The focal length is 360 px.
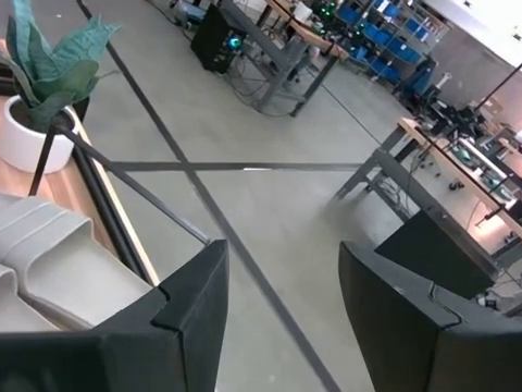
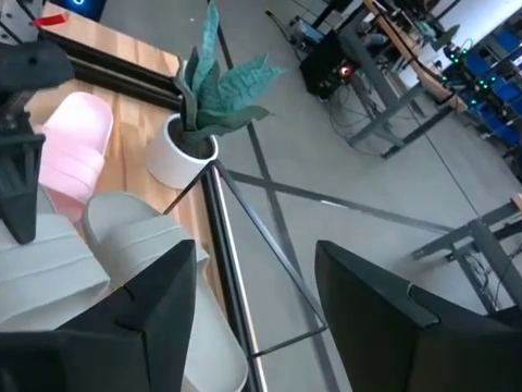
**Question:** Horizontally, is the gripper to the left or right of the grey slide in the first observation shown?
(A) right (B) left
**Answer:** A

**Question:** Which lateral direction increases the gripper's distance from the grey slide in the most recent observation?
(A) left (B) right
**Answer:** B

